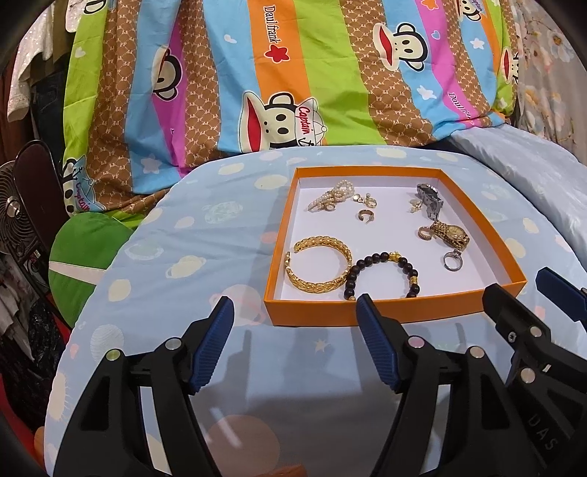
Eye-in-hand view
Is it the orange tray near (x=330, y=312) or the grey watch near (x=429, y=200) that's farther from the camera? Reply in plain English.
Answer:
That's the grey watch.
Camera distance of the bright striped monkey-print blanket near (x=294, y=73)? (in millimeters) Reply in plain English.
Answer:
That's 467 mm.
The spot at pixel (x=307, y=349) vs the spot at pixel (x=152, y=214), which is nearer the lens? Reply in plain English.
Answer:
It looks like the spot at pixel (x=307, y=349) is nearer.
Please tell me the depth of the gold watch near (x=449, y=233) as seen from the camera. (in millimeters) Reply in plain English.
Answer:
Close to 183 mm.
distance from the grey watch near (x=429, y=200) to the spot at pixel (x=224, y=93)? (in millimeters) Reply in plain English.
Answer:
Just about 539 mm.
